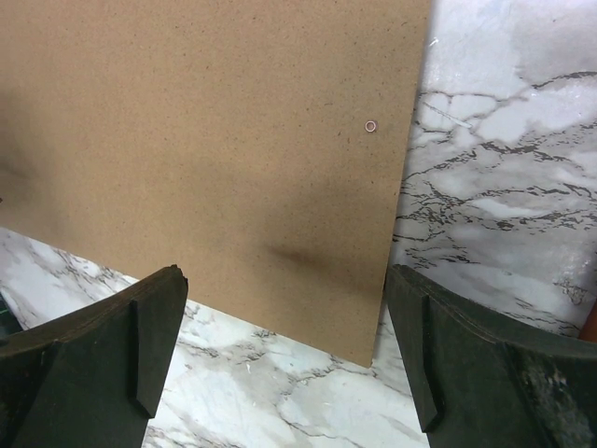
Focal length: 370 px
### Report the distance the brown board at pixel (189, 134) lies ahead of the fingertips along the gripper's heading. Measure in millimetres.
65 millimetres

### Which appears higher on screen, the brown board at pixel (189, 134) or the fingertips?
The brown board at pixel (189, 134)

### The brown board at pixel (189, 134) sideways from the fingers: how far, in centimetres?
Left: 4.7 centimetres

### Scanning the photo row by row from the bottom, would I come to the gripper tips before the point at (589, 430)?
No

